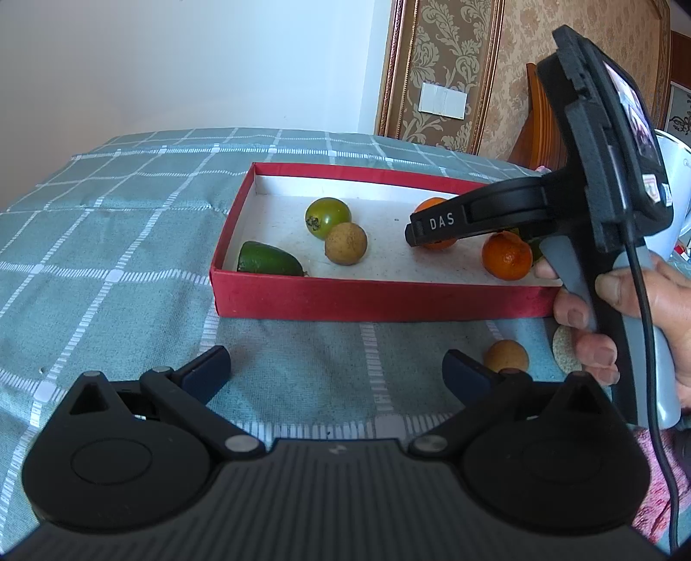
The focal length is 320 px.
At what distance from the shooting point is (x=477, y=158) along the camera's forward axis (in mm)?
618

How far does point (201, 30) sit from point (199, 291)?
0.750 m

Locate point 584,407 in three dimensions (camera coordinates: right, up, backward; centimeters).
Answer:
(7.1, -3.9, -6.6)

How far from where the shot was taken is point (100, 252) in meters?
0.209

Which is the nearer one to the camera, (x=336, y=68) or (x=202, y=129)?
(x=202, y=129)

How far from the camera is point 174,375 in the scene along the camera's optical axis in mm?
97

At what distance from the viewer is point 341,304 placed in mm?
174

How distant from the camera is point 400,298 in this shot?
17.4 centimetres

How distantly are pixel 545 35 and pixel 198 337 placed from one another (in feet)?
4.819

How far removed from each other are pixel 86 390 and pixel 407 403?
0.446 feet

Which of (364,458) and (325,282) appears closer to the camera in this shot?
(364,458)

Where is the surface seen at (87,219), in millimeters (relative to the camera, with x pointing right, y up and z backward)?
(-246, 52, -244)

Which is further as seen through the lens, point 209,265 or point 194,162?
point 194,162

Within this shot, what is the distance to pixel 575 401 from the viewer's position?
7.1cm

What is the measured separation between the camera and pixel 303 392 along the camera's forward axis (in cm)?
14.4

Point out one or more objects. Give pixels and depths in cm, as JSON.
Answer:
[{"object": "teal cloth", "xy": [108, 241], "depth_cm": 22.3}, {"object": "cork-like disc", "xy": [561, 345], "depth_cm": 17.4}, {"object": "red box", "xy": [380, 297], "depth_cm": 17.2}]

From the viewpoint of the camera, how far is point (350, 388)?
0.149 meters

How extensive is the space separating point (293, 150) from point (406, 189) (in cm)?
21.6
